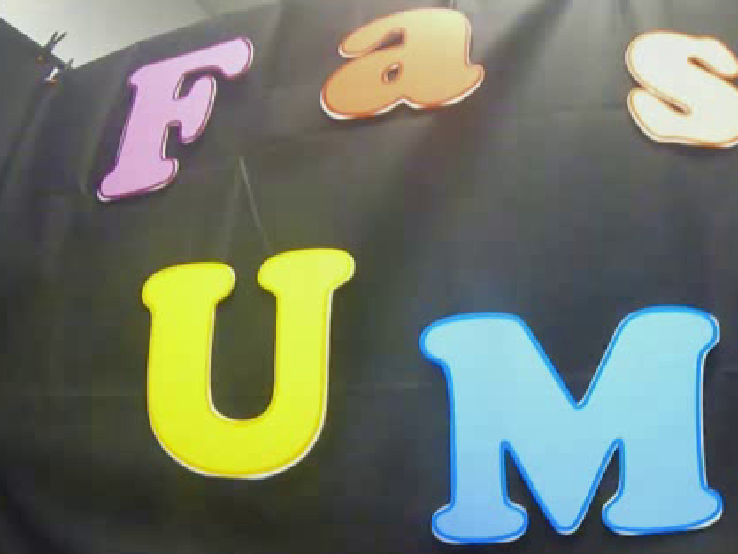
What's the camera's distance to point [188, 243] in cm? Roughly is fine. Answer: 73
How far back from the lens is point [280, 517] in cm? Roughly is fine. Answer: 61
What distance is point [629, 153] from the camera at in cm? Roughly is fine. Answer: 61
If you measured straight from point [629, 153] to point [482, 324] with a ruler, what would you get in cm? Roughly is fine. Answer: 29
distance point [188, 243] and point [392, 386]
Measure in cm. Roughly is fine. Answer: 35
